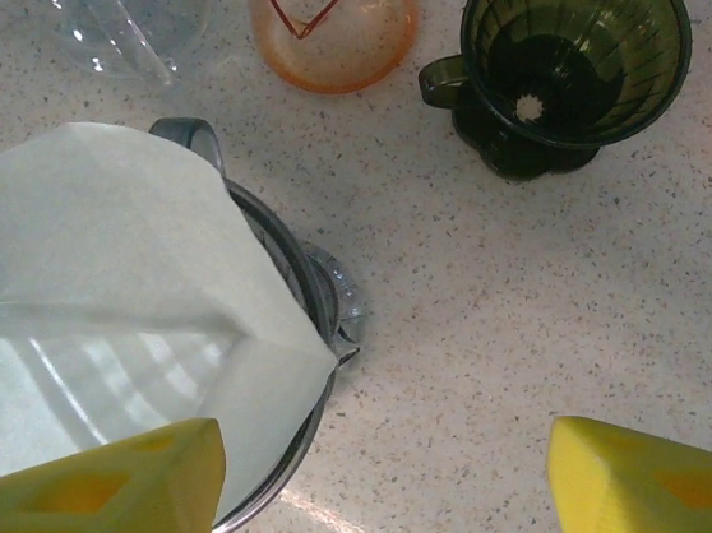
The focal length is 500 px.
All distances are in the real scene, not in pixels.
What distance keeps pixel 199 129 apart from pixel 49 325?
0.075 metres

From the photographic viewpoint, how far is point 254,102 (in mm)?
321

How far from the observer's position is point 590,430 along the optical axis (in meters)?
0.081

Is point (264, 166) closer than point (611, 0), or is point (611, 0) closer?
point (611, 0)

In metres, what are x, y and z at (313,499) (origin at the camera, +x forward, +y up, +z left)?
(0.295, -0.136, 0.025)

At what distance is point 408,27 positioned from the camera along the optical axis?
0.316 meters

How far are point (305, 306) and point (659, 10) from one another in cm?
22.6

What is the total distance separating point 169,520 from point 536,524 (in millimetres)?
271

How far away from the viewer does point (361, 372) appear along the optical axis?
300mm

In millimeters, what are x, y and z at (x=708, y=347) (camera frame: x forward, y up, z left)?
(285, -48, -208)

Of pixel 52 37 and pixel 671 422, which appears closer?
pixel 671 422

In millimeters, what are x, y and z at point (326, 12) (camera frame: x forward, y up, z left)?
(319, 164, 19)

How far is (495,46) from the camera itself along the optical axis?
0.850 ft

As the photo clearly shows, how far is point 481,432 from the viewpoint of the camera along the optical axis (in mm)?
291

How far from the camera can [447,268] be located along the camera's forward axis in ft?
0.989

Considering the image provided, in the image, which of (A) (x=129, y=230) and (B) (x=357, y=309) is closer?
(A) (x=129, y=230)

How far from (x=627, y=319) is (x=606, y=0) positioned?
176mm

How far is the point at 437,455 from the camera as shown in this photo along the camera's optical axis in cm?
29.2

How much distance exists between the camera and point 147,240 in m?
0.142

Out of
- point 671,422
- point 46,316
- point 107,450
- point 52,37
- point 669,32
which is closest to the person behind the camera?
point 107,450

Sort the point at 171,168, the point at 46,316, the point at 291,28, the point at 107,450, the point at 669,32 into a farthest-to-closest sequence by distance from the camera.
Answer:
the point at 291,28, the point at 669,32, the point at 46,316, the point at 171,168, the point at 107,450

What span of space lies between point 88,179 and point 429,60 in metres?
0.244

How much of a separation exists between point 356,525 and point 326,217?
7.22 inches
